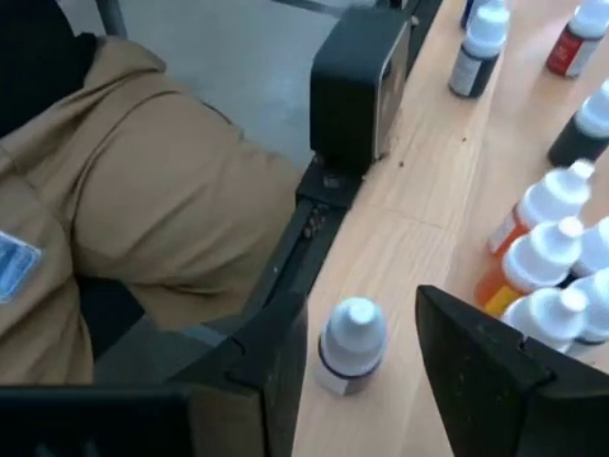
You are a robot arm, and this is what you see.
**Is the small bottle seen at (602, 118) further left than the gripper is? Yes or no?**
no

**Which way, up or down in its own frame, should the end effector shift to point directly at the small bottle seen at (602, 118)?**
In gripper coordinates, pointing straight at the small bottle seen at (602, 118) requires the gripper to move up.

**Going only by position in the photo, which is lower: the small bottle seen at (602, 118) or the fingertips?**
The fingertips are lower in the photo.

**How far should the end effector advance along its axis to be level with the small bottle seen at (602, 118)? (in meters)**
The small bottle seen at (602, 118) is 0.070 meters ahead.

